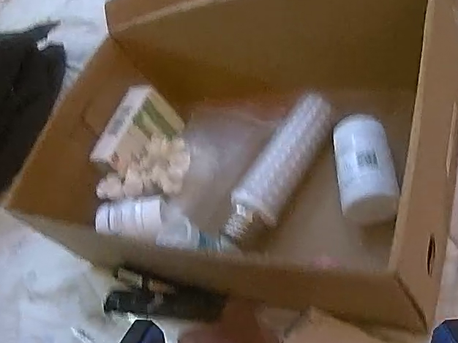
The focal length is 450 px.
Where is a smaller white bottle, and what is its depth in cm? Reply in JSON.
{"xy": [367, 182], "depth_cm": 24.1}
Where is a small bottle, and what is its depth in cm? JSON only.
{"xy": [274, 175], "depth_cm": 27.4}
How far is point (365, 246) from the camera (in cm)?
25.5
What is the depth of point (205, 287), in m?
0.255
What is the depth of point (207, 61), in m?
0.330
